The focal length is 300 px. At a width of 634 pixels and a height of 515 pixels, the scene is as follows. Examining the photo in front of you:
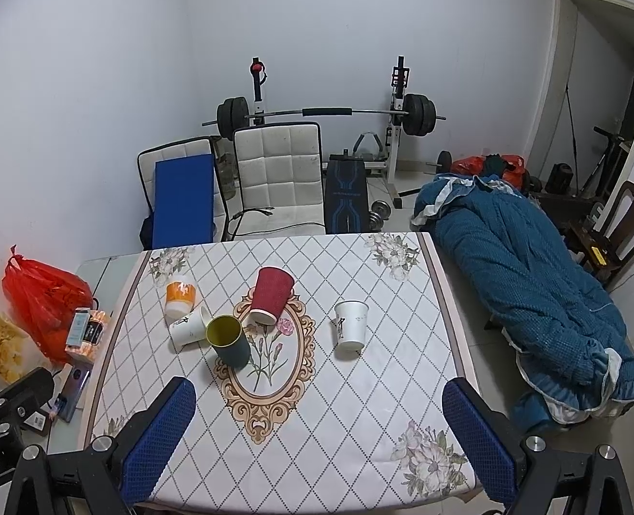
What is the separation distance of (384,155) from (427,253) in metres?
1.842

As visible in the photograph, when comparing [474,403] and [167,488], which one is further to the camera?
[167,488]

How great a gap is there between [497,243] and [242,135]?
1.388m

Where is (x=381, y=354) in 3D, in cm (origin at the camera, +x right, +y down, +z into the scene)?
(13.7, 20.3, 59.5)

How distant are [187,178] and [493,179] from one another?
2082mm

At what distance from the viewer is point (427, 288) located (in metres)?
0.717

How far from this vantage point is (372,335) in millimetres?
627

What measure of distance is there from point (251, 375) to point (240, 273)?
0.293 metres

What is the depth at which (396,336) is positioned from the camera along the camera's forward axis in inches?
24.54

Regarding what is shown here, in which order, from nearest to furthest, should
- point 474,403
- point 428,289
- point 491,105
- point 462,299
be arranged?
1. point 474,403
2. point 428,289
3. point 462,299
4. point 491,105

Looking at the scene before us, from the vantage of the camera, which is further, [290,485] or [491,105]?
[491,105]

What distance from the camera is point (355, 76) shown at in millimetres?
1948

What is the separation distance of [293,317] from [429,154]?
2378 mm

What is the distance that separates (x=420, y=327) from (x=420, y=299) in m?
0.084

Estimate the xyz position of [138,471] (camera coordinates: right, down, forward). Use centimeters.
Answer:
(-5.2, 5.9, 5.7)

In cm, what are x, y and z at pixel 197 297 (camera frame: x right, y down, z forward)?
(-31.1, 9.7, 72.1)

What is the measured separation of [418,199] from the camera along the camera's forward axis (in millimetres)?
1887

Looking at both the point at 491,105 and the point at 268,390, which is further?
the point at 491,105

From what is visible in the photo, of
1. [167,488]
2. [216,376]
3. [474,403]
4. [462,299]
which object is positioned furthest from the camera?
[462,299]

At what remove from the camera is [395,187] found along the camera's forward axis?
2.456 metres

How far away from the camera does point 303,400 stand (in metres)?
0.528

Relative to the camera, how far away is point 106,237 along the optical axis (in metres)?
1.027

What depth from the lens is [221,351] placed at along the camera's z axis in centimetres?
52.0
